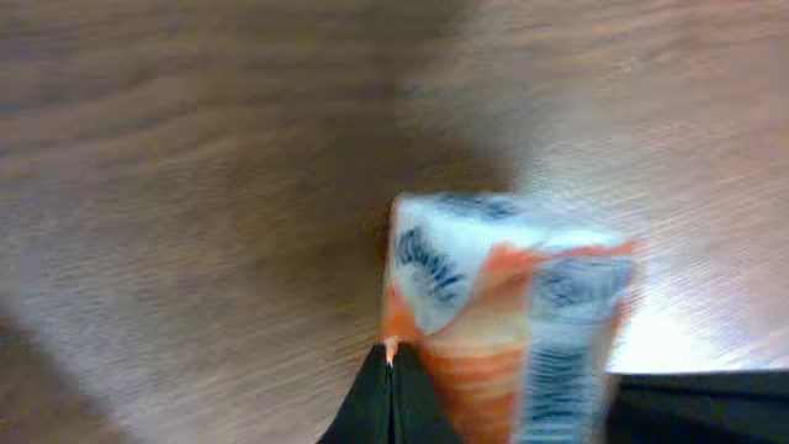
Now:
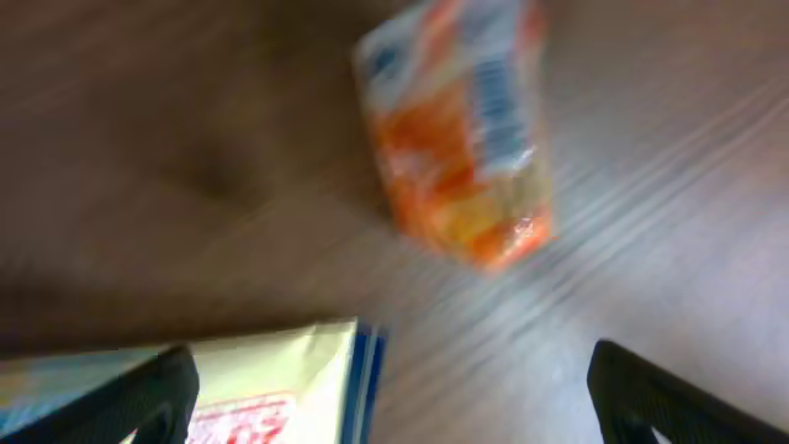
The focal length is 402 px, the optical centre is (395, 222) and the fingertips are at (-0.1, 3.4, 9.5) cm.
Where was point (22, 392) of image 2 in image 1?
out of view
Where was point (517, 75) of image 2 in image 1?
[589, 374]
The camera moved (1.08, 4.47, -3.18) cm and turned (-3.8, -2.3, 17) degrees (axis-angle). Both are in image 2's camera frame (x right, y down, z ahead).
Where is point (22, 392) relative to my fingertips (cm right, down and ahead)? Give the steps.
In image 1: out of view, so can't triangulate
Depth by eye ≈ 10.2 cm
Right of the camera ≈ -9.6 cm
Down from the camera ≈ 4.4 cm
Offset = (right, down, depth) - fingertips = (-9.6, 4.4, 10.2) - (-0.1, 3.4, 9.5) = (-9.5, 1.0, 0.7) cm
Is that point where the fingertips would close? no
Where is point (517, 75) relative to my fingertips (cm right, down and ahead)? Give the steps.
In image 1: (589, 374)
Lens distortion: small
Corrected for the turn = (589, 374) rotated by (3.8, 2.3, -17) degrees = (638, 282)
Disparity in y = 282 - 75 = 207 px
Pixels from centre = 282 - 222 = 60 px
Depth = (focal length · move down - pixels from centre · move ahead) / disparity = (402 · 4.47 - 60 · (-3.18)) / 207 = (1796.94 - (-190.8)) / 207 = 1987.74 / 207 = 9.6 cm
Right of the camera = (x - centre x) · depth / focal length = (517 - 395) · 9.6 / 402 = 2.9 cm
Down from the camera = (y - centre y) · depth / focal length = (75 - 222) · 9.6 / 402 = -3.5 cm
Offset = (right, down, depth) - fingertips = (2.9, -3.5, 9.6) - (-0.1, 3.4, 9.5) = (3.0, -6.9, 0.1) cm
Is that point where the fingertips would close? no
